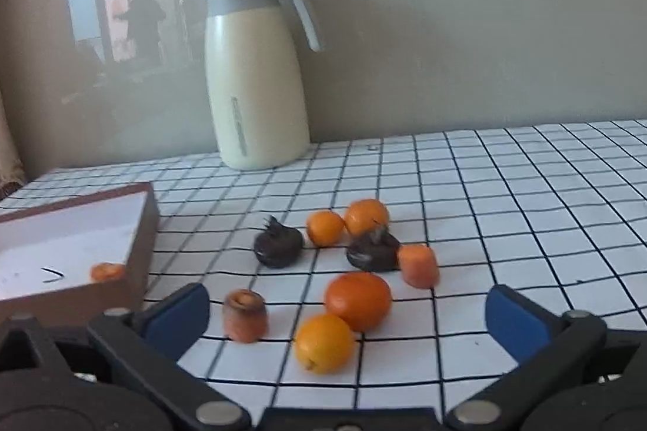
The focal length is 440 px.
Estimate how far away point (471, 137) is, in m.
0.625
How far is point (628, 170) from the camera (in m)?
0.445
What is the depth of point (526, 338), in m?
0.101
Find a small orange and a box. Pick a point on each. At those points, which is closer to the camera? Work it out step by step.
Small orange: at (359, 298), depth ≈ 25.9 cm
Box: at (29, 261), depth ≈ 39.1 cm
Depths: 25.9 < 39.1
Closer: small orange
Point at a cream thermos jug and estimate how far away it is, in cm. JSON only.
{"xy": [254, 80], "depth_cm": 54.8}
